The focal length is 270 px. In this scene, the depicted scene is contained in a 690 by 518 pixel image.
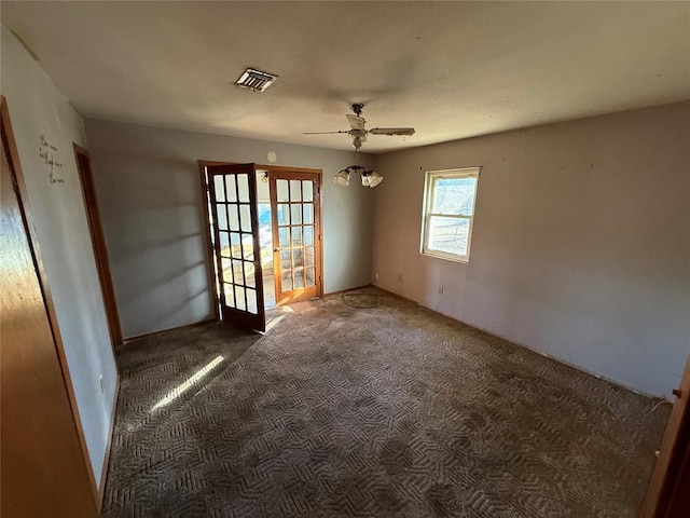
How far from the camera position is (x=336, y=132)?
10.4 feet

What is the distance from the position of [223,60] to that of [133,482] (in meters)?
2.49

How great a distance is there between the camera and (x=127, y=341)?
3.12 meters

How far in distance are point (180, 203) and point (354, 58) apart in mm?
2699

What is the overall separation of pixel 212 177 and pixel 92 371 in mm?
2312

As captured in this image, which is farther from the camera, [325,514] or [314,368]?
[314,368]

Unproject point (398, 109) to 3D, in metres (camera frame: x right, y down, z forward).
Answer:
(0.44, -1.24, 2.26)

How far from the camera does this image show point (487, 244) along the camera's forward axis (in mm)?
3344

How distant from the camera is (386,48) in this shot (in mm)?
1354

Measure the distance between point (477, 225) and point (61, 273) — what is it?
12.4ft

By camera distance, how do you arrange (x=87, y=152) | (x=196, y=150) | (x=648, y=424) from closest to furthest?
1. (x=648, y=424)
2. (x=87, y=152)
3. (x=196, y=150)

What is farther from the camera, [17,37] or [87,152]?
[87,152]

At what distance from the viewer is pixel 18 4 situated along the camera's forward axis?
1036 mm

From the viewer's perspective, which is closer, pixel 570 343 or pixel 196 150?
pixel 570 343

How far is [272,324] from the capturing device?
366 centimetres

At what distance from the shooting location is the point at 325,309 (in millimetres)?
4168

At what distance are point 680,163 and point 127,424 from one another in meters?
4.54

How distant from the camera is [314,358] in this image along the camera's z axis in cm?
288

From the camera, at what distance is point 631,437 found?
6.42ft

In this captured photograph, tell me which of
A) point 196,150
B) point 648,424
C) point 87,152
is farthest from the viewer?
point 196,150

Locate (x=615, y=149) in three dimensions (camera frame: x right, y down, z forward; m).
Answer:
(2.28, -0.93, 2.31)

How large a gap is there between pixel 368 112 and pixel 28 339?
2.45 meters

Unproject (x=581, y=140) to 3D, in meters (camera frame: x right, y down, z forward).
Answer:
(2.15, -1.07, 2.48)
